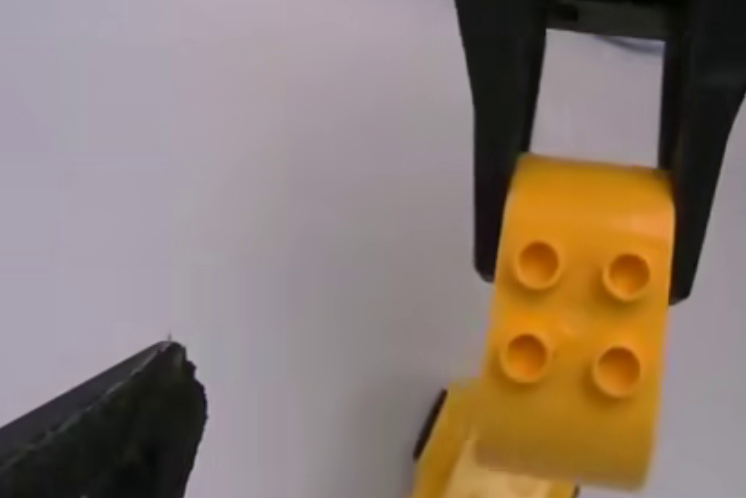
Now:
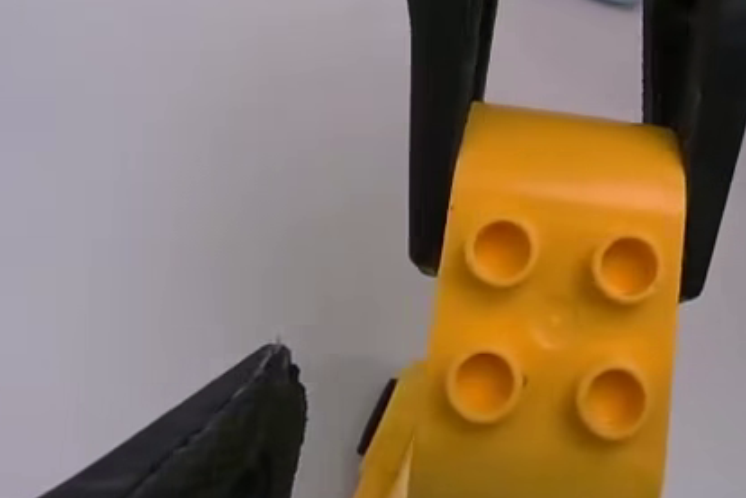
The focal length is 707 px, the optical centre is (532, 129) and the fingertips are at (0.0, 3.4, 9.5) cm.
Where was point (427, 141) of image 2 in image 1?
[486, 182]
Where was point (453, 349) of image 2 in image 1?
[504, 332]
